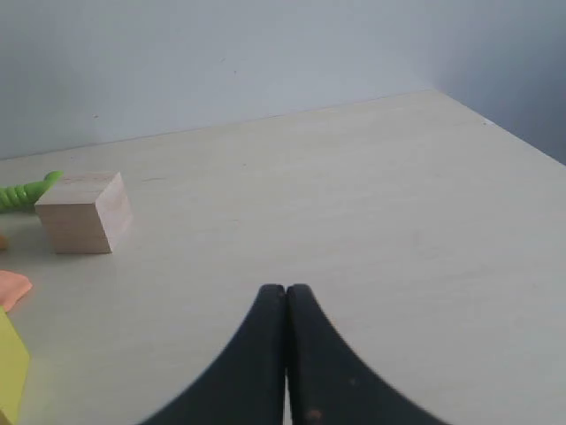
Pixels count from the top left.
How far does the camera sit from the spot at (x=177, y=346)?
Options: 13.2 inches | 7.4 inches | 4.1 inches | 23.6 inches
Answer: 13.2 inches
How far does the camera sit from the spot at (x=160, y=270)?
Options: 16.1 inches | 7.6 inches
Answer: 16.1 inches
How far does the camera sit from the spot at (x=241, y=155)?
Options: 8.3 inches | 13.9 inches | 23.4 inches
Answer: 23.4 inches
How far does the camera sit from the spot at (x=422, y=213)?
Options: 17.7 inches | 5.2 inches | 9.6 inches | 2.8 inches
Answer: 17.7 inches
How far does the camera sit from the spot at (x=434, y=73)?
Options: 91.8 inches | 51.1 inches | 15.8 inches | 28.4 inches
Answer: 28.4 inches
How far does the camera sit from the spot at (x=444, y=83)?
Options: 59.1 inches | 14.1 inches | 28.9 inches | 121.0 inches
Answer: 28.9 inches
